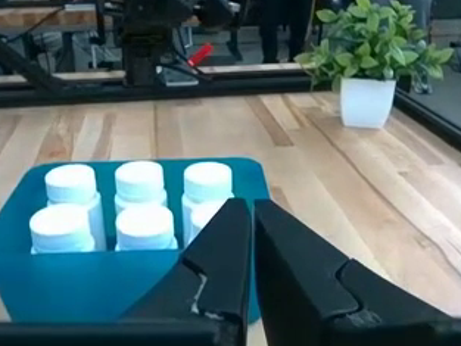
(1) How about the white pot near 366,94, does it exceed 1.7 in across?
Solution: yes
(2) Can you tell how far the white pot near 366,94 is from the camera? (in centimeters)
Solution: around 60.2 cm
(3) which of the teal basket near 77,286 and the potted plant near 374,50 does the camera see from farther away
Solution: the potted plant
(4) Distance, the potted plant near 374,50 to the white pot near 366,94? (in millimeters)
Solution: around 57 mm
